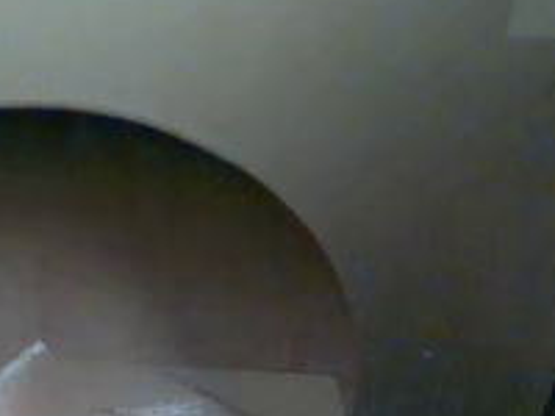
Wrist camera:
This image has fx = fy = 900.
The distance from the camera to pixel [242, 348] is 8.0 cm.
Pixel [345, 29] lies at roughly 7.2 cm from the camera.
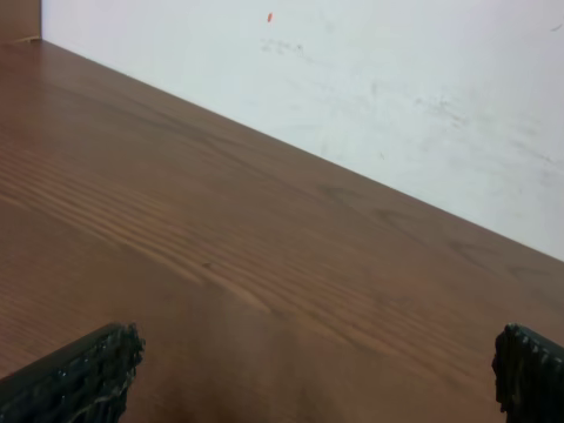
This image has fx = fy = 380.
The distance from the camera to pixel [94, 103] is 52.3 cm.
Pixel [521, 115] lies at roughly 51.0 cm from the camera.
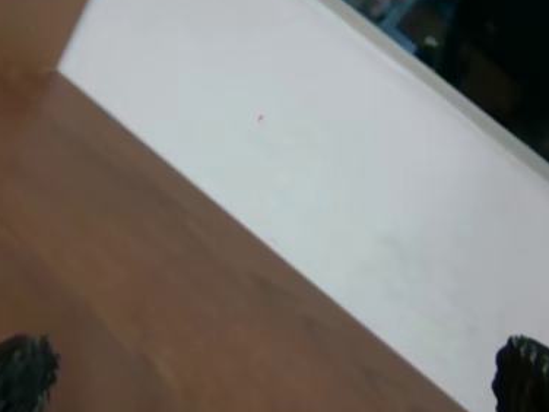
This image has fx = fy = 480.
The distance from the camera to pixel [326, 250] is 78.2 cm.
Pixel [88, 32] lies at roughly 78.8 cm from the camera.
